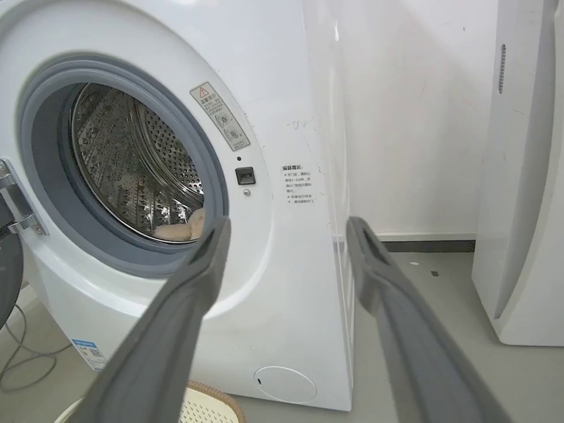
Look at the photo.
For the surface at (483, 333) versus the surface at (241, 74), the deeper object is the surface at (483, 333).
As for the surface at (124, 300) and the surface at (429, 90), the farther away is the surface at (429, 90).
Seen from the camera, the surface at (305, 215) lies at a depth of 340 mm.
